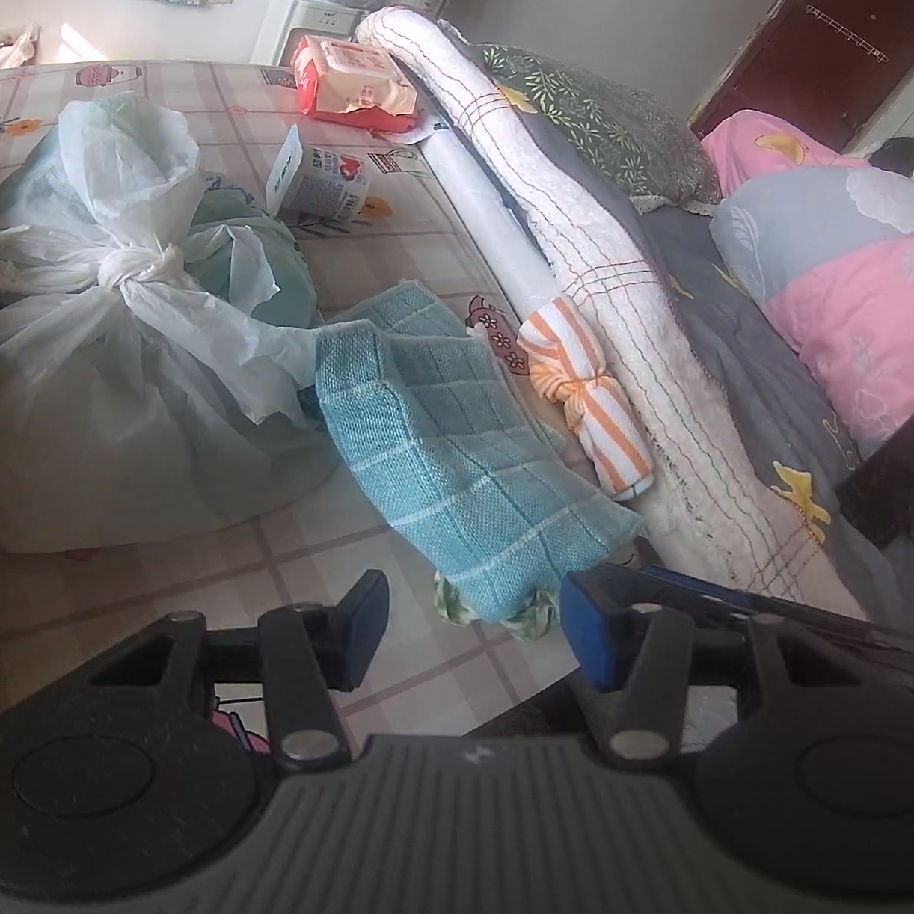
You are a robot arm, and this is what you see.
Q1. Which direction, left or right, would a camera pan that heads toward the dark phone @ (x=883, y=497)?
A. right B. left
A1. A. right

Q2. If a pan meant to centre the dark phone @ (x=883, y=497) went the right way but far too far, which edge of the view would the dark phone @ (x=883, y=497) drift toward, left or right?
A. right B. left
A2. B. left

